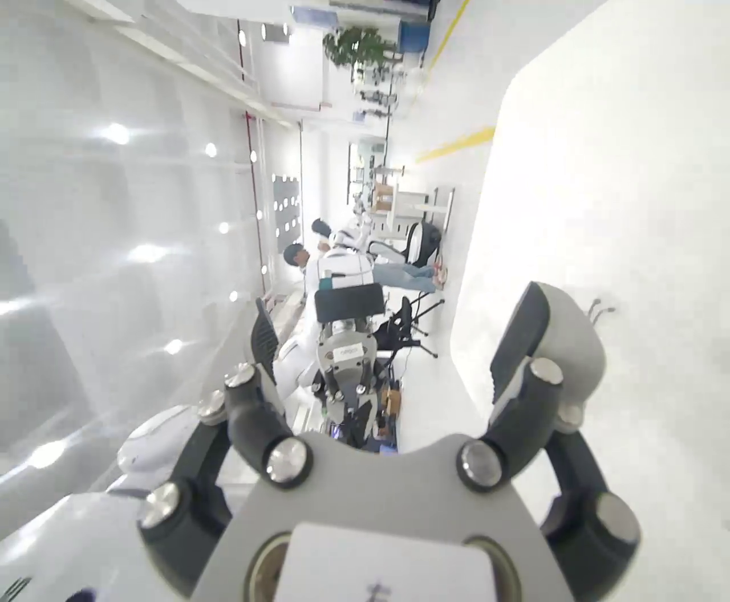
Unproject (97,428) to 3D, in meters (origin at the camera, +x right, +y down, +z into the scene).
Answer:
(-4.018, 2.046, 3.506)

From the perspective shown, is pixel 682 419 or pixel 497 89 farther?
pixel 497 89

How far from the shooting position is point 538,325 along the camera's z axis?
0.086 metres

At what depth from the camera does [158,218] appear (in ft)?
13.790

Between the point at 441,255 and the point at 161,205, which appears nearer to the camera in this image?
the point at 441,255

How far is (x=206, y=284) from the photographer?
512.2 cm

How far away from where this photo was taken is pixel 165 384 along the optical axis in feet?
14.384

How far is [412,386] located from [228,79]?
21.904 ft

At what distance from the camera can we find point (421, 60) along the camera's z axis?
15.571 feet

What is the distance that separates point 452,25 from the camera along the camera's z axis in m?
3.259

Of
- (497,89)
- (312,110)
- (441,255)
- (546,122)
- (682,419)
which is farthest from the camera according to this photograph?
(312,110)

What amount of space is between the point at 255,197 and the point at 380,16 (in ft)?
14.991

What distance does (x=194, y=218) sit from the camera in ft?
15.838

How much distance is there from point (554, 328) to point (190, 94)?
6.860 metres

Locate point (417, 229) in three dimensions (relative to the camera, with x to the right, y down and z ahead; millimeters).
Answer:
(386, -653, 3198)

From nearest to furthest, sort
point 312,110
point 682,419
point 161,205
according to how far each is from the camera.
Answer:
point 682,419
point 161,205
point 312,110

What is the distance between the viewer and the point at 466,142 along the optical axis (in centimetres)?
253.5

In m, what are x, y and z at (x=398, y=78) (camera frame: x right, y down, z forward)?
(0.241, -4.286, 5.361)

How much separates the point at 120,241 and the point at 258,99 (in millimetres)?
4217

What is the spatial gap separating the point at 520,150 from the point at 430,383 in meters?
2.859

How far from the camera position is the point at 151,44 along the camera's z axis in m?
3.851

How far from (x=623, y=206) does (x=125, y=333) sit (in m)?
5.507

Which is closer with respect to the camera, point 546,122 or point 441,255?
point 546,122
